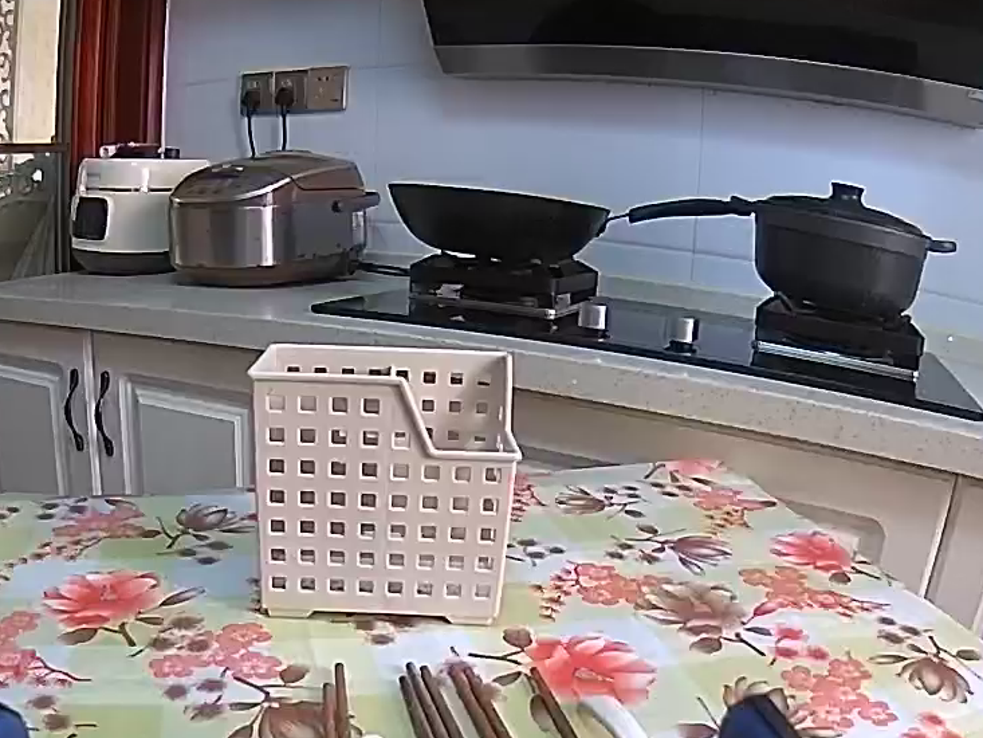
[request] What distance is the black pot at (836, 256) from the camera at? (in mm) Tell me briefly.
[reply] The black pot at (836, 256) sits 820 mm from the camera.
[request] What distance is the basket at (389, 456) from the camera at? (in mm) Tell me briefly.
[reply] The basket at (389, 456) sits 448 mm from the camera.
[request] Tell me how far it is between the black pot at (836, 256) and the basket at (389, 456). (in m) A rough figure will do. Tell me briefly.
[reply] The straight-line distance between the black pot at (836, 256) and the basket at (389, 456) is 0.68 m.
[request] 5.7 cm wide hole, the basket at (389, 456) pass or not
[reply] No
